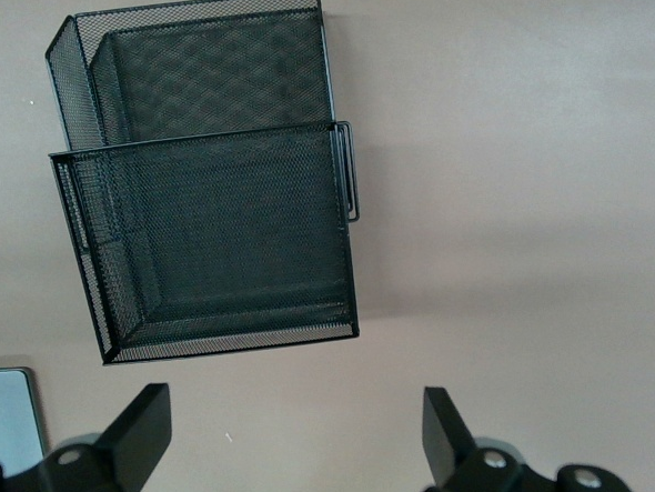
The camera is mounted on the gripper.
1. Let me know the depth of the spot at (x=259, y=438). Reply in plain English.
I'd say 59.8 centimetres.
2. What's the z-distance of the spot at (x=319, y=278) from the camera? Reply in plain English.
Somewhere near 53.4 centimetres.
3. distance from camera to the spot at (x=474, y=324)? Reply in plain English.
Depth: 56.4 centimetres.
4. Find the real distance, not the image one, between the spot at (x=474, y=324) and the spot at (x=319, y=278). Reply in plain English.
Looks like 21.5 centimetres.
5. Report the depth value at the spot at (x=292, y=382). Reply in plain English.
Roughly 58.0 centimetres from the viewpoint.
